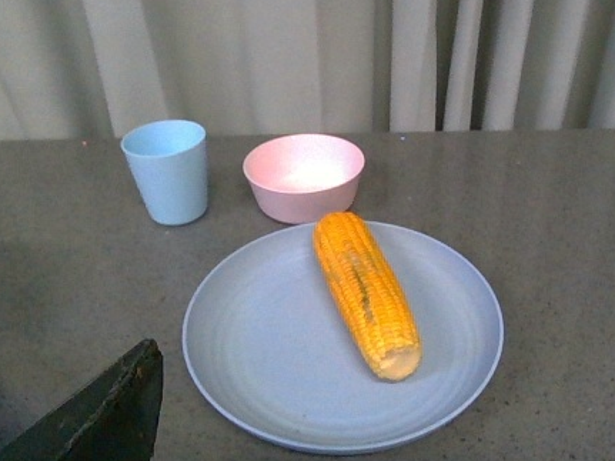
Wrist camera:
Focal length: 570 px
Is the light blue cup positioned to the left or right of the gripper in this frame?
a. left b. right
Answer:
a
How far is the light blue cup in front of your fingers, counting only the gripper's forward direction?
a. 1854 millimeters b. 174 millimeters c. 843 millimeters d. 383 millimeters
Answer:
d
